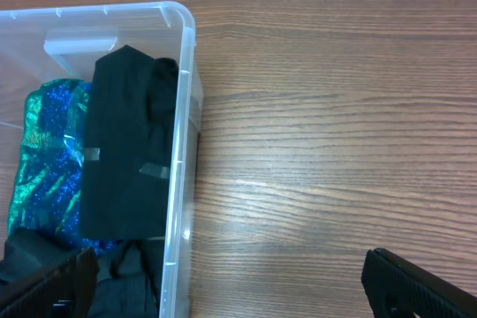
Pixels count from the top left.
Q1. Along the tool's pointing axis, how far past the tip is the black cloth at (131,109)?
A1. About 21.6 cm.

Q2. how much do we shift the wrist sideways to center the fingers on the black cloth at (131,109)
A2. 10.3 cm left.

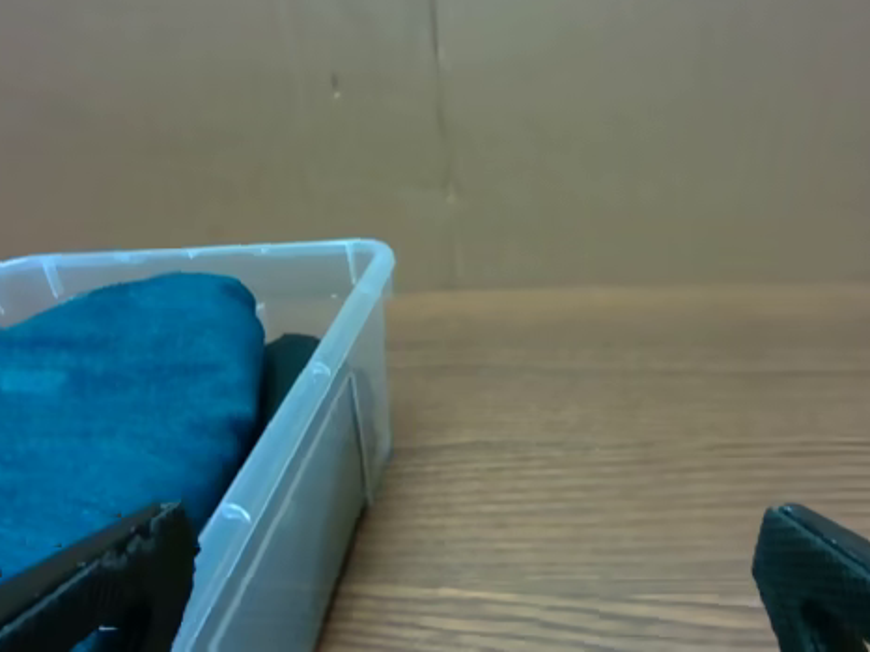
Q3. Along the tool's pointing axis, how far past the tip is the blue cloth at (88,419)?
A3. About 15.0 cm.

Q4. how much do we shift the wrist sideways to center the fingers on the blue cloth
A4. 17.2 cm left.

